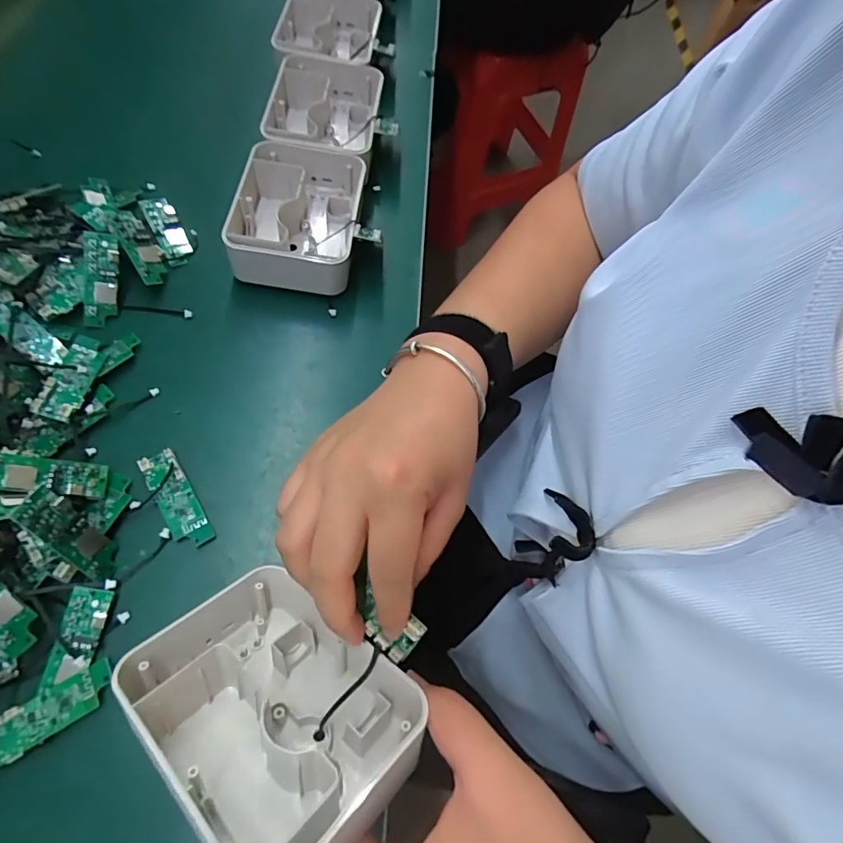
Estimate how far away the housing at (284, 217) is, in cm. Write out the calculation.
Endpoints: (304, 145), (280, 289)
True span ≈ 12.5 cm
Span in pixels = √((304 − 280)² + (289 − 145)²) = 146 px
Focal length ≈ 480 px
Distance = focal length × true span / span in pixels = 480 × 12.5 / 146 = 41.1 cm
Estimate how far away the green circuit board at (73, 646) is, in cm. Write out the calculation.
Endpoints: (78, 586), (63, 690)
True span ≈ 6.1 cm
Span in pixels = √((78 − 63)² + (690 − 586)²) = 105 px
Distance = focal length × true span / span in pixels = 480 × 6.1 / 105 = 27.9 cm
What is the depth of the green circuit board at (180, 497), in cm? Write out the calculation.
Endpoints: (153, 455), (199, 546)
True span ≈ 6.7 cm
Span in pixels = √((199 − 153)² + (546 − 455)²) = 102 px
Distance = focal length × true span / span in pixels = 480 × 6.7 / 102 = 31.5 cm
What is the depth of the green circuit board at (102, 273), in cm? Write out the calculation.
Endpoints: (99, 232), (102, 325)
True span ≈ 7.2 cm
Span in pixels = √((102 − 99)² + (325 − 232)²) = 93 px
Distance = focal length × true span / span in pixels = 480 × 7.2 / 93 = 37.2 cm
